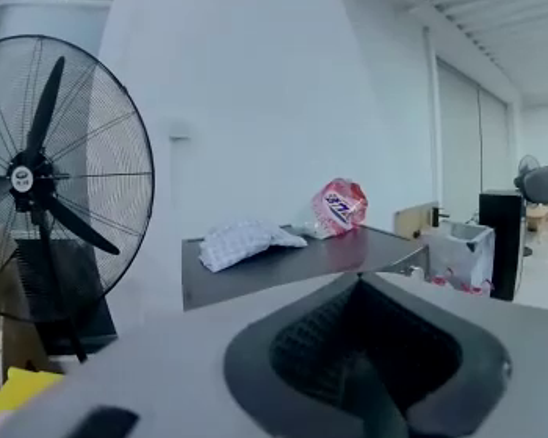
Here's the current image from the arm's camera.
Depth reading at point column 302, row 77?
The camera is 114.1 cm from point column 302, row 77.

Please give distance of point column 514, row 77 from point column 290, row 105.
About 459.2 cm apart.

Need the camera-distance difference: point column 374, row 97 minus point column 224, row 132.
Point column 374, row 97 sits 29.7 cm further back.

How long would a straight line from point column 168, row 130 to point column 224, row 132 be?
Approximately 24.3 cm.

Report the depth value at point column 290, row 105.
I'd estimate 115.2 cm.

